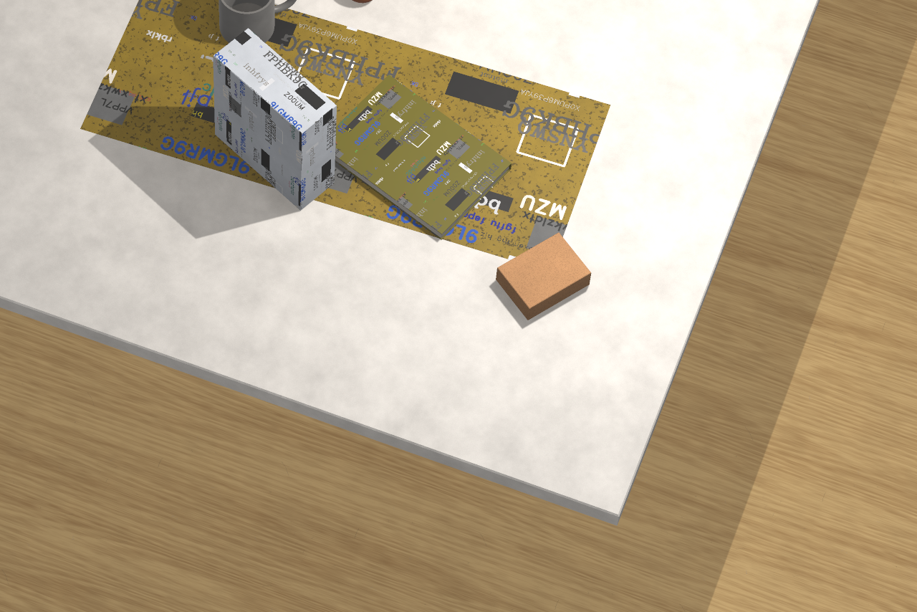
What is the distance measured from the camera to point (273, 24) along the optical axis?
4.544 meters

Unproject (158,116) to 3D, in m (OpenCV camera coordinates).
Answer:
(-0.402, -0.254, 4.484)

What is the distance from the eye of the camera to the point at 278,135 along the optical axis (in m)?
4.317

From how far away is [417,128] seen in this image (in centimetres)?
447.7

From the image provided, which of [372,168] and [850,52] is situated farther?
[850,52]

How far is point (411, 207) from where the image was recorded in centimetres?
441.6

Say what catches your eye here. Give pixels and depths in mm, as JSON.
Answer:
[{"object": "book", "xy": [417, 157], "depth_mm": 4455}]

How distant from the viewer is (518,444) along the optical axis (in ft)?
14.004

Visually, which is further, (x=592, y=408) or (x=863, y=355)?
(x=863, y=355)

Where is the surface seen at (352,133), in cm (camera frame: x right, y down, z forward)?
(-14.1, -23.0, 446.8)

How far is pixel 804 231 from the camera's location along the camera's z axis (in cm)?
535.9

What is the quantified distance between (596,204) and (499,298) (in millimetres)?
196

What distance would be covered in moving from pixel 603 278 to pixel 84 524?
1060 millimetres

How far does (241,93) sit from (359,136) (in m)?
0.216

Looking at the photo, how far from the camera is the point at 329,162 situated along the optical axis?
4.388 meters

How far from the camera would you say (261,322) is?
4.338m

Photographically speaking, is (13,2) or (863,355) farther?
(863,355)

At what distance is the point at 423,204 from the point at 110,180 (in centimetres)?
41.6
